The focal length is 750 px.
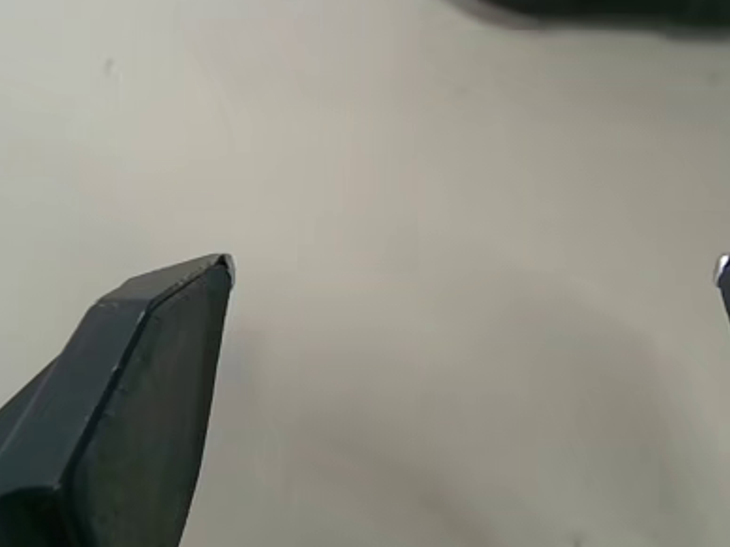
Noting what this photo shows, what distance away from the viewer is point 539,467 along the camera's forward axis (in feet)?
0.351

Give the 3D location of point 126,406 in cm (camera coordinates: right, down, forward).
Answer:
(-2.1, 1.2, 6.8)

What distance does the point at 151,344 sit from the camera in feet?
0.244

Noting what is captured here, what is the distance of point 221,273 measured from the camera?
0.325 feet

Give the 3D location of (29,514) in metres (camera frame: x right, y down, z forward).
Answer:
(-0.026, 0.019, 0.060)

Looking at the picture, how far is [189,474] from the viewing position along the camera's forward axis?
0.085 metres

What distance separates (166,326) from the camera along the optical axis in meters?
0.079

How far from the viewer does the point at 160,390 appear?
0.076 m

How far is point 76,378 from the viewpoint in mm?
69

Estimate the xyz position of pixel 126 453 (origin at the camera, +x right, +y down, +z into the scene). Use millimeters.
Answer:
(-21, 16, 68)

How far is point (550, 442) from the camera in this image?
0.108 m

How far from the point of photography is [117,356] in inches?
2.74
